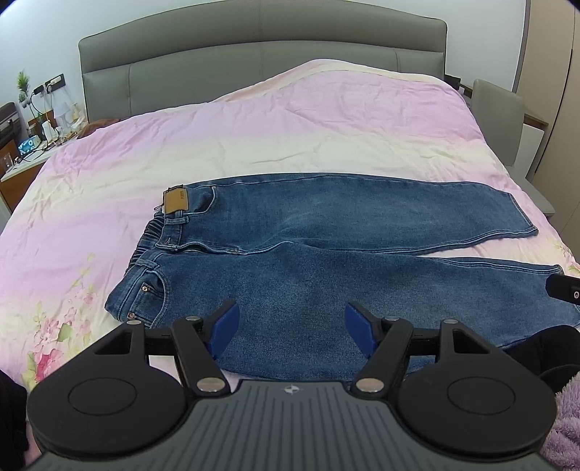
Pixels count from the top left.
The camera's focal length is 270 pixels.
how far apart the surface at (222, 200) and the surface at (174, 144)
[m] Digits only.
0.330
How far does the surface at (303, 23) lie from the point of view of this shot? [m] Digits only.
0.914
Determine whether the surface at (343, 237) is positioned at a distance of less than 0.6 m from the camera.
Yes.
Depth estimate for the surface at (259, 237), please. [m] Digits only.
0.406
